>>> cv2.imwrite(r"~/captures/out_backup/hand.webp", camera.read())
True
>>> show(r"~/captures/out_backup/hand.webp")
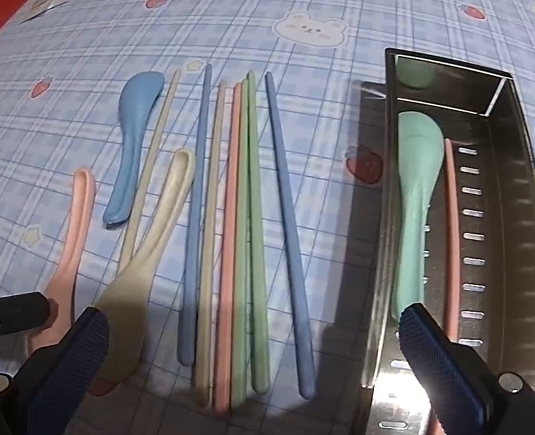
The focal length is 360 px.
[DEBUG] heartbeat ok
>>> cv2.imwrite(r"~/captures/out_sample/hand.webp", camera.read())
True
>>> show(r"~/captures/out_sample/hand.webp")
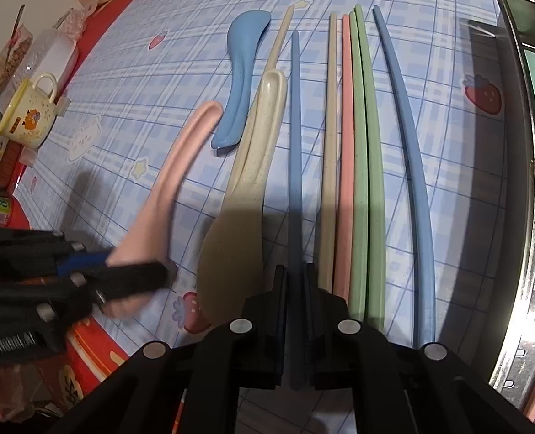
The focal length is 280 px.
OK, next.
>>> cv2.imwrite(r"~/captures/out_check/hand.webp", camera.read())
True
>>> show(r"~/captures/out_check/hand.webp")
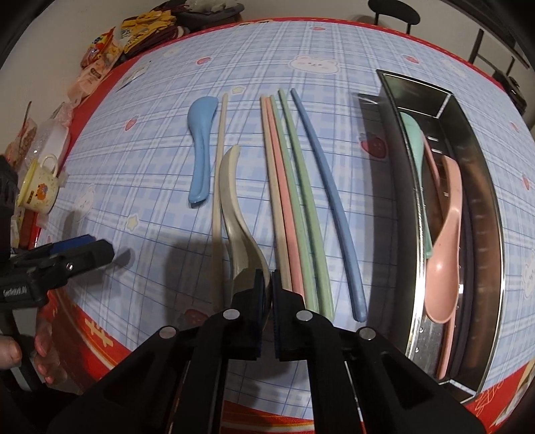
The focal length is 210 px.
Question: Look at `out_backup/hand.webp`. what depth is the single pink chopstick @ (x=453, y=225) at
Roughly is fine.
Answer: 196 mm.

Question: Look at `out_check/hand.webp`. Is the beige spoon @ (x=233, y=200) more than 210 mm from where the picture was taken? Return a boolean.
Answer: False

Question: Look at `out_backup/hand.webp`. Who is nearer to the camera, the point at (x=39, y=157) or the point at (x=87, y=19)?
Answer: The point at (x=39, y=157).

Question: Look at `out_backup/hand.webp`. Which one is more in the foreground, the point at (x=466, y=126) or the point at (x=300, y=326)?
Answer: The point at (x=300, y=326).

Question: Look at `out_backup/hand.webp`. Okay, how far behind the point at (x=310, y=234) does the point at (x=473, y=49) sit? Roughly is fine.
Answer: 59 mm.

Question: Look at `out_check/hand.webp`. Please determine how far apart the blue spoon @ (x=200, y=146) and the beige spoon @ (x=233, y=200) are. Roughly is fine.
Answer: 70 mm.

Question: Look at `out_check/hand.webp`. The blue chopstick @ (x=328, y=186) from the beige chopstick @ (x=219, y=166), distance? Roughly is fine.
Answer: 94 mm.

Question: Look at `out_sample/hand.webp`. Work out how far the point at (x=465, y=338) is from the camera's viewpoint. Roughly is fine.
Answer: 94 mm.

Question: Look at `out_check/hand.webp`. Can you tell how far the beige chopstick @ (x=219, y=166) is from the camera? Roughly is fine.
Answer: 174 mm.

